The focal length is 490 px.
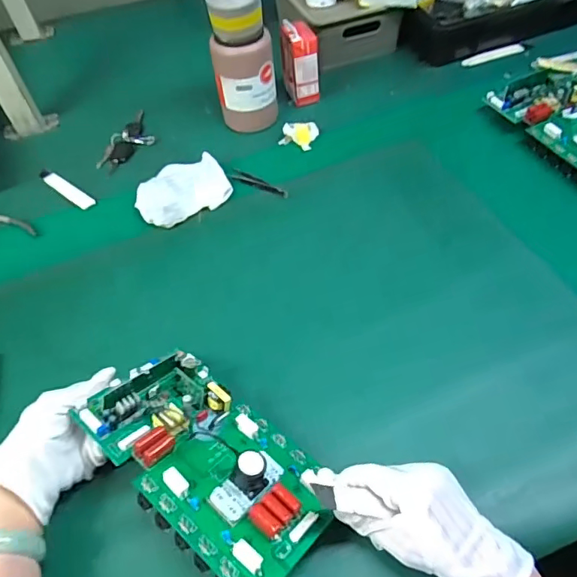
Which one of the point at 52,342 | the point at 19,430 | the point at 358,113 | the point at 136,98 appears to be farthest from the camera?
the point at 136,98

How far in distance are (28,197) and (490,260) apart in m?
0.65

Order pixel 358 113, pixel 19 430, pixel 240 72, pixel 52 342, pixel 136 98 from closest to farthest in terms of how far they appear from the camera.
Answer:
pixel 19 430
pixel 52 342
pixel 240 72
pixel 358 113
pixel 136 98

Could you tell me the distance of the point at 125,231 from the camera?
25.98 inches

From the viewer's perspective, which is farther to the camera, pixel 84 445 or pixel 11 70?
pixel 11 70

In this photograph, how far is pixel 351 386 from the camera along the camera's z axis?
1.765 feet

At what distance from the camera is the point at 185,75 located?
0.91 meters

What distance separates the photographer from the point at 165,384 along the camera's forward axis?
1.544 ft

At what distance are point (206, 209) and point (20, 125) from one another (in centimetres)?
38.4

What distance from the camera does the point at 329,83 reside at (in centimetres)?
83.4

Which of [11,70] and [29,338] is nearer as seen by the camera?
[29,338]

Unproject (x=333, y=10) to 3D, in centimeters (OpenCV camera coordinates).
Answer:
(7.5, -45.7, 81.0)

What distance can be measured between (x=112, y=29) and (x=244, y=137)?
509 millimetres

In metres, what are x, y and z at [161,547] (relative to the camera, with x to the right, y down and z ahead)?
(-0.111, 0.227, 0.432)

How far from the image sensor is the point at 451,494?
390 mm

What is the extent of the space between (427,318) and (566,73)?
1.675 ft

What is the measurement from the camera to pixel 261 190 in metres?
0.69

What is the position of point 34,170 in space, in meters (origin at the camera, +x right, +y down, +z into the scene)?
(-0.396, -0.184, 0.768)

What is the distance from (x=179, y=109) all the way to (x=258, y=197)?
280 mm

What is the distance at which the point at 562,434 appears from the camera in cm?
48.3

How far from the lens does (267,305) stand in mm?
581

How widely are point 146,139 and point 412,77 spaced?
451 mm

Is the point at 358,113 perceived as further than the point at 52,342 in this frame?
Yes
